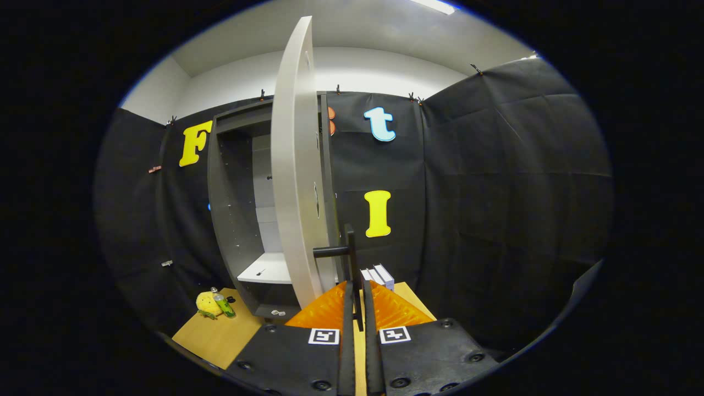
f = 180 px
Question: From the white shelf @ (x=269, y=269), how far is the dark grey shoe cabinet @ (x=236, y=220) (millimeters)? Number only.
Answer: 239

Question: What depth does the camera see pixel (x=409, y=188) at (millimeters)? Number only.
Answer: 1038

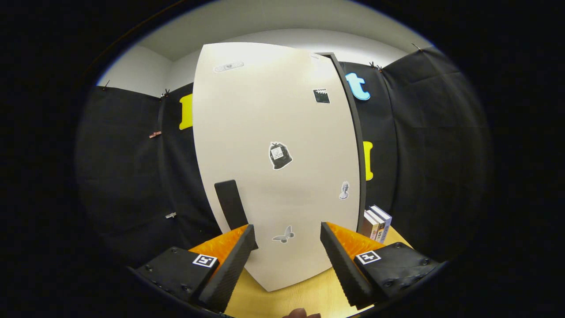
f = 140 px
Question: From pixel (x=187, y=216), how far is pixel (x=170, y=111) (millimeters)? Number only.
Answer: 849

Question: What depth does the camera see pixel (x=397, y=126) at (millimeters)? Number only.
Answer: 790

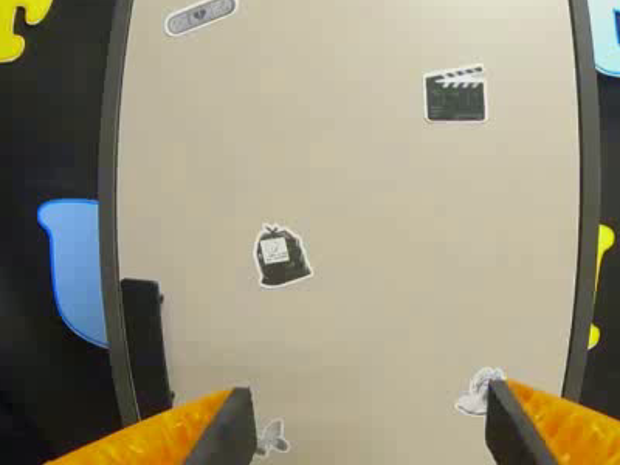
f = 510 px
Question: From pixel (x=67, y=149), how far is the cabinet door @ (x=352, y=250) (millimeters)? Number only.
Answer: 629

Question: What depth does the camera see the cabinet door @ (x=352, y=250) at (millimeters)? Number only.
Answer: 341

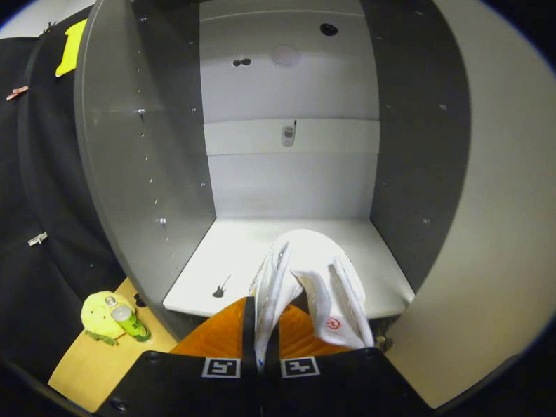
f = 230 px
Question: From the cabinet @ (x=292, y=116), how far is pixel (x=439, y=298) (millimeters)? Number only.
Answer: 411

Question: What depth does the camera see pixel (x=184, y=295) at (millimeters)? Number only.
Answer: 285

